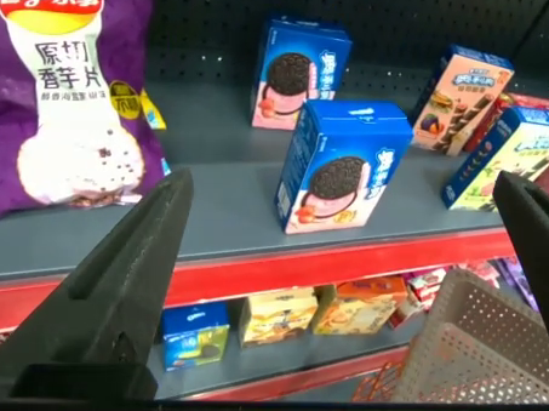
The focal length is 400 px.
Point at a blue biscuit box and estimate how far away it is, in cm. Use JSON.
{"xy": [353, 133], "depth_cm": 34.0}
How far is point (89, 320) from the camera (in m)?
0.070
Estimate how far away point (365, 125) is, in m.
0.349
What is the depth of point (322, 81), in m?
0.515
